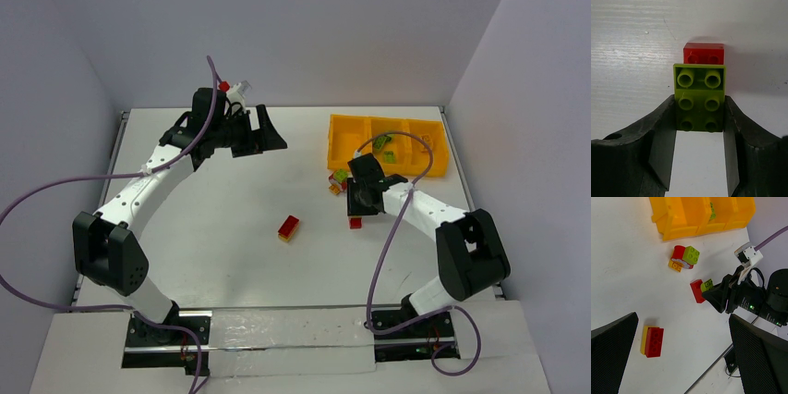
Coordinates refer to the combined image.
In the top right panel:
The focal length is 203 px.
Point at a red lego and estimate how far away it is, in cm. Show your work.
Position in the image: (703, 53)
Edges: (683, 53), (723, 54)
Size in pixels = √((723 - 683)² + (54 - 53)²) = 40 px
Real size ≈ 3.1 cm
Distance = focal length × real size / size in pixels = 203 × 3.1 / 40 = 15.7 cm
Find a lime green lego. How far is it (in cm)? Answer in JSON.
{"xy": [699, 80], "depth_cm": 13.7}
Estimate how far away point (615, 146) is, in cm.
5.0
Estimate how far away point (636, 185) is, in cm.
6.8
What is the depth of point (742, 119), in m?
0.098
